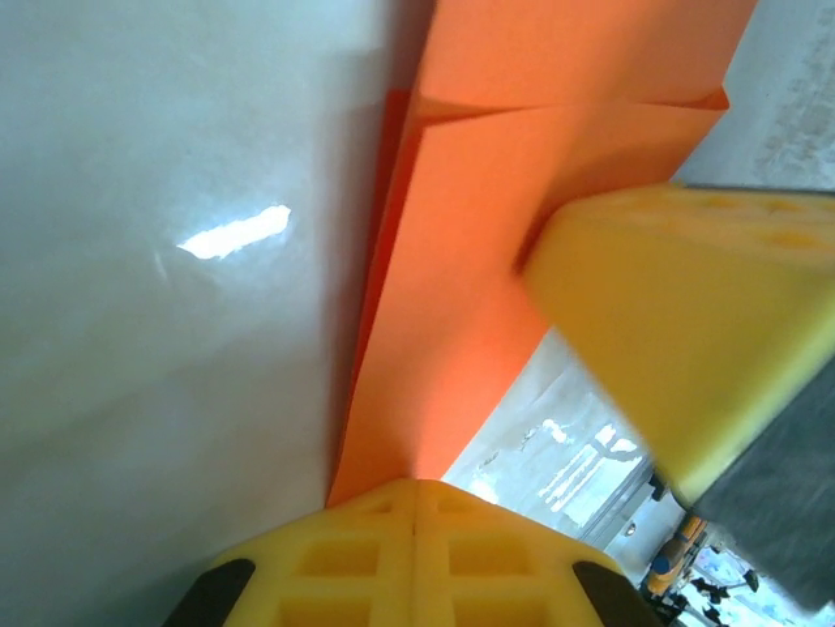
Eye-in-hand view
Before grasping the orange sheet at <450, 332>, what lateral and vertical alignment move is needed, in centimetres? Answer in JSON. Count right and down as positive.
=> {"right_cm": 0.5, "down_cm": -3.8}
